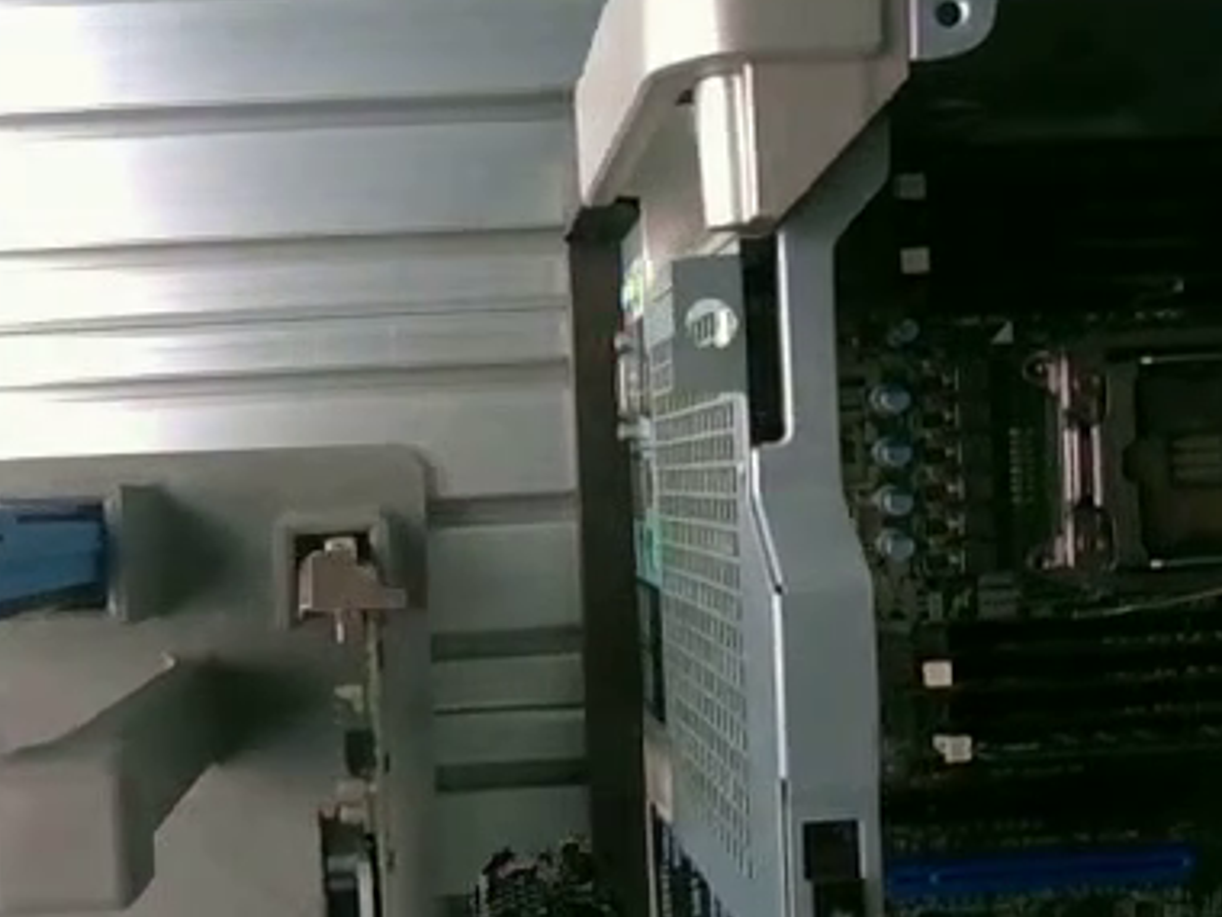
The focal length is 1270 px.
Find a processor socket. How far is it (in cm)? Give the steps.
Location: (1201, 439)
Opposite edges: (1190, 334), (1200, 565)
Span in the image = √((1200 - 1190)² + (565 - 334)²) = 231 px
Real span ≈ 6.7 cm
Distance from the camera = focal length · real span / span in the image = 1270 · 6.7 / 231 = 36.8 cm
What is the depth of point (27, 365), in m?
0.37
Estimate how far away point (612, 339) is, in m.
0.36
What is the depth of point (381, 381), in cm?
37.6
